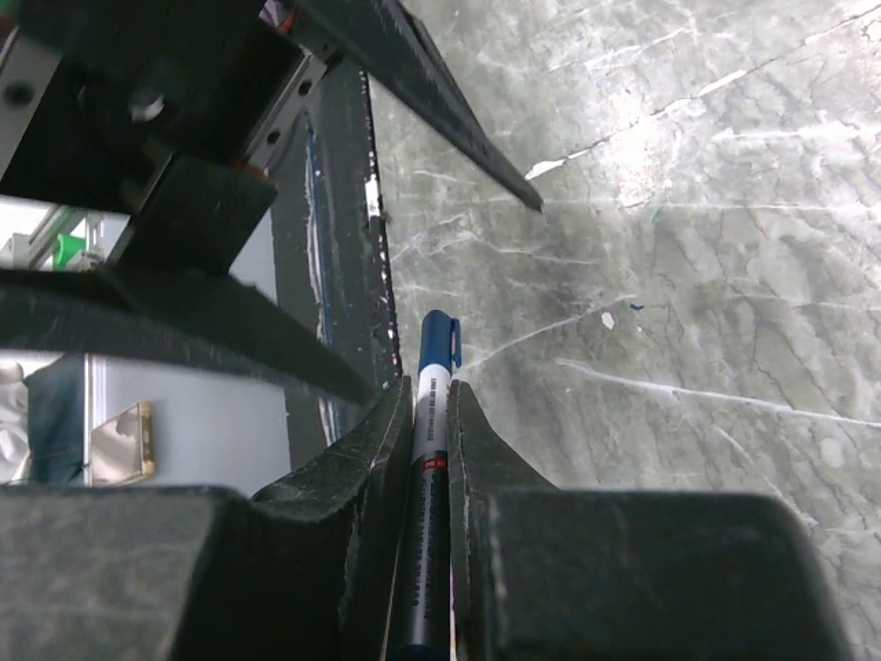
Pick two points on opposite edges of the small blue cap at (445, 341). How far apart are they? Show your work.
True size ≈ 1.4 cm
Endpoints: (421, 340), (460, 342)
Size in the image = √((460 − 421)² + (342 − 340)²) = 39 px
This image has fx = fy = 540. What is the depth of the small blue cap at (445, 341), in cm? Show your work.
Distance = focal length × true size ÷ size in the image = 540 × 1.4 ÷ 39 = 19.4 cm
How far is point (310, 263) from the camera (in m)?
0.394
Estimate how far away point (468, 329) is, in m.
0.301
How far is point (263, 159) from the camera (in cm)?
18.4
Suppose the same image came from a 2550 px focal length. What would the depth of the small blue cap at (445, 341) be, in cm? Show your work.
Distance = focal length × true size ÷ size in the image = 2550 × 1.4 ÷ 39 = 91.5 cm
